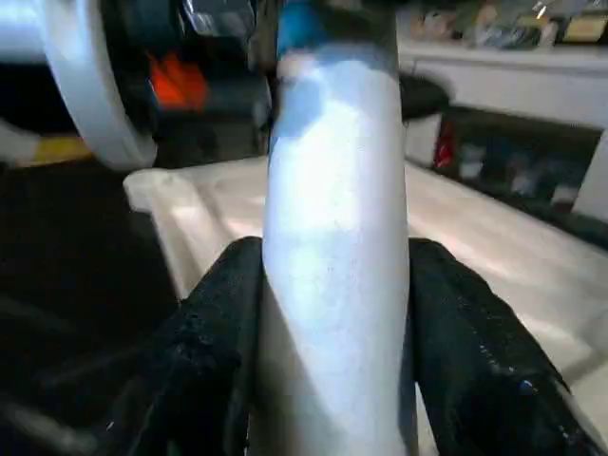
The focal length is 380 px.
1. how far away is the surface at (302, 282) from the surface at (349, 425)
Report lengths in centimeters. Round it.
3 cm
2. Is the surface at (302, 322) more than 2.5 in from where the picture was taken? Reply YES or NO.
YES
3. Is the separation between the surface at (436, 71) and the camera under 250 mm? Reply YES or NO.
NO
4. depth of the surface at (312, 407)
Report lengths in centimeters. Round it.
8 cm
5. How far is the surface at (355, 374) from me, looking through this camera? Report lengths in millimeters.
78 mm
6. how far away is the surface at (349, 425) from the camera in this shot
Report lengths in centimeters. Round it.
8 cm
